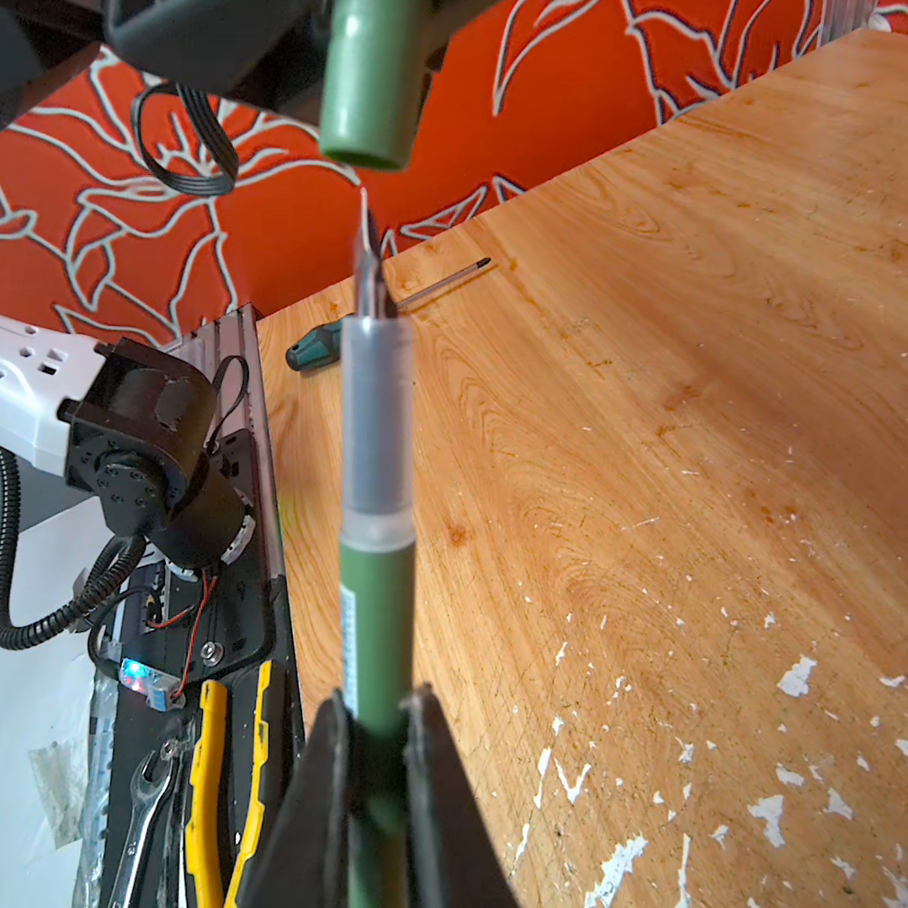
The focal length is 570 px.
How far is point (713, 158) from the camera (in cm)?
53.9
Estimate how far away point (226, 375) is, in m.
0.581
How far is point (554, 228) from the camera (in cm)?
55.4
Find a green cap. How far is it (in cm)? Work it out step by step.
Pixel: (369, 80)
Edge pixels: (331, 33), (424, 44)
Size in pixels = √((424 − 331)² + (44 − 33)²) = 94 px
Actual size ≈ 1.3 cm
Depth = focal length × actual size / size in pixels = 570 × 1.3 / 94 = 7.9 cm
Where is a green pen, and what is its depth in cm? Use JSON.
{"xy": [377, 596], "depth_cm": 8.5}
